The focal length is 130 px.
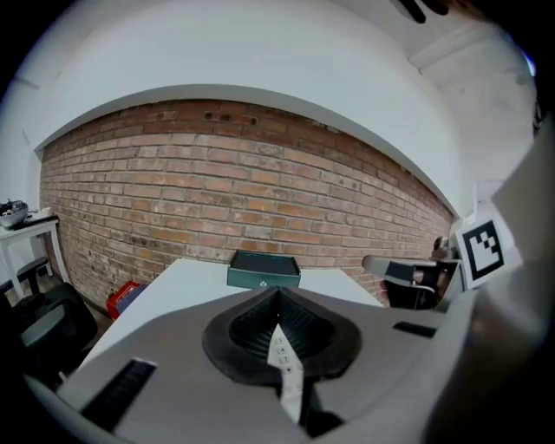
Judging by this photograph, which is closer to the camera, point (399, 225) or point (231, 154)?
point (231, 154)

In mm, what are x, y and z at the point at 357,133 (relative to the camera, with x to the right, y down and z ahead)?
(368, -406, 474)

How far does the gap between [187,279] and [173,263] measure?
13.6 cm

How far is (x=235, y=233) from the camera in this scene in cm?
53.2

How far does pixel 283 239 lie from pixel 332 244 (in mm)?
265

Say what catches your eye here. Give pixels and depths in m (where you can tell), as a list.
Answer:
- brick wall (259, 200): 0.528 m
- keypad (282, 349)

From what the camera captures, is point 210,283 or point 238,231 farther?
point 238,231

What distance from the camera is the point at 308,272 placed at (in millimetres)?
591

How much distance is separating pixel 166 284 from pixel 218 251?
242 mm

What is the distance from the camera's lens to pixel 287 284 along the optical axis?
0.417 m

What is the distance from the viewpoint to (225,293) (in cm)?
36.4

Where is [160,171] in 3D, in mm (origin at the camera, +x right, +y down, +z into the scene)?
(-492, -216, 429)

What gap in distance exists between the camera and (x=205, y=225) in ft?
1.653

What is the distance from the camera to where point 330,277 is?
57.5 centimetres

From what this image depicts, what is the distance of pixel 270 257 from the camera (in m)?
0.523

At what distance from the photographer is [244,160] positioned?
0.491 meters

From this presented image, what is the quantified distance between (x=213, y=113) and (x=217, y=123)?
0.188ft
